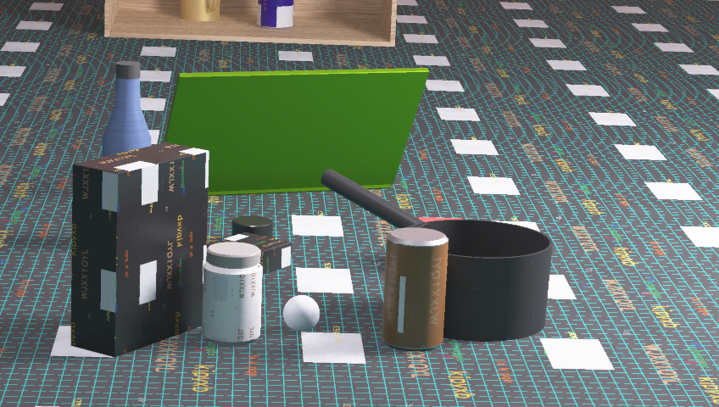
<question>Please give distance of the can at <415, 289> from the jar at <231, 293>. Round it.</question>
<answer>About 0.2 m.</answer>
<question>From the camera, how far is the spot at <52, 398>? Round it.</question>
<answer>Maybe 2.0 m.</answer>
<question>From the viewpoint of this shot, is the spot at <371, 275> under 4 m away?</question>
<answer>yes</answer>
<question>What depth does the camera see the box at <138, 247> at? Round it.</question>
<answer>That's 2.2 m.</answer>
